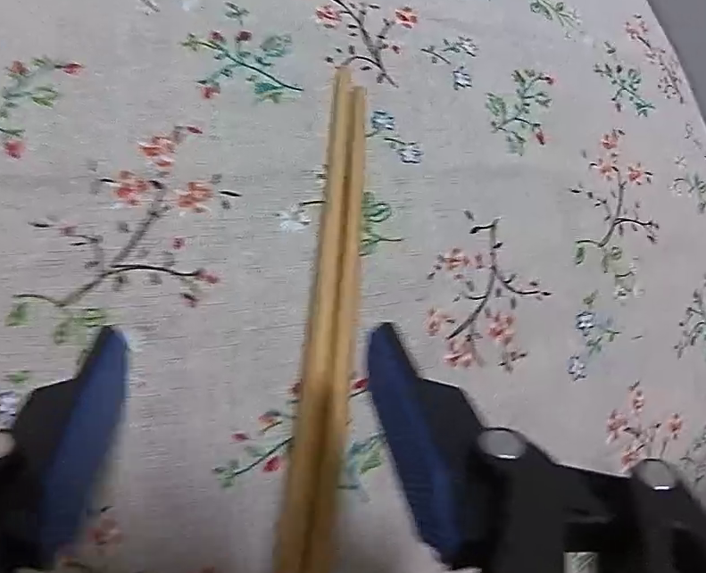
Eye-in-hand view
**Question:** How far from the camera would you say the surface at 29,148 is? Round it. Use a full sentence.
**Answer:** The z-distance from the camera to the surface at 29,148 is 14 centimetres.

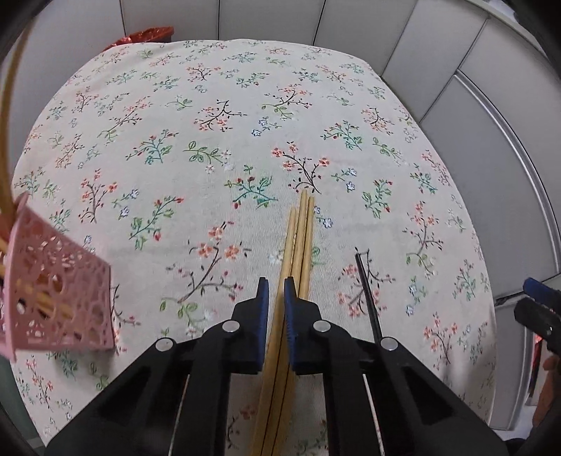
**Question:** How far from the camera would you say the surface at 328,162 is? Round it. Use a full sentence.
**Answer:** The z-distance from the camera to the surface at 328,162 is 19 centimetres.

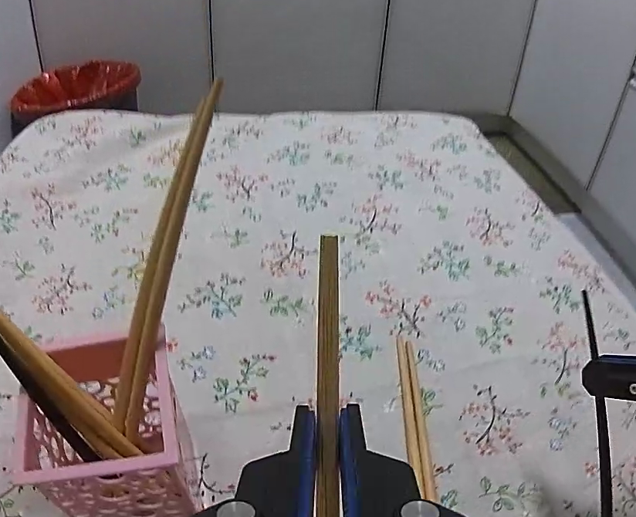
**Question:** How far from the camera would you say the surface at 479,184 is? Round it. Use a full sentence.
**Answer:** The z-distance from the camera to the surface at 479,184 is 50 centimetres.

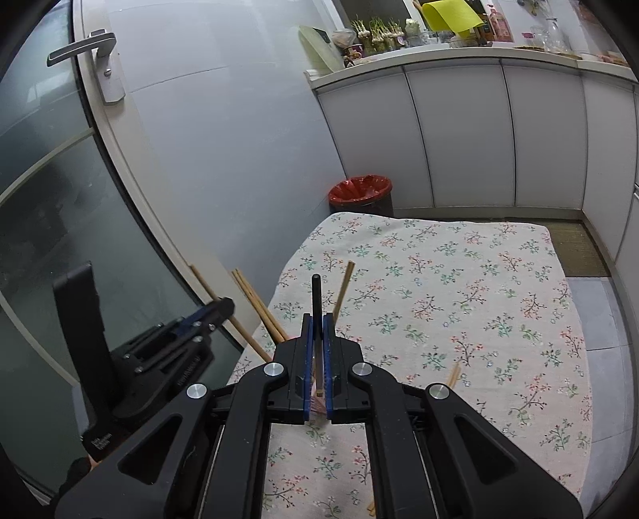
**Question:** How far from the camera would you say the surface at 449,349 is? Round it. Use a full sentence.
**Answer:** The z-distance from the camera to the surface at 449,349 is 32 centimetres.

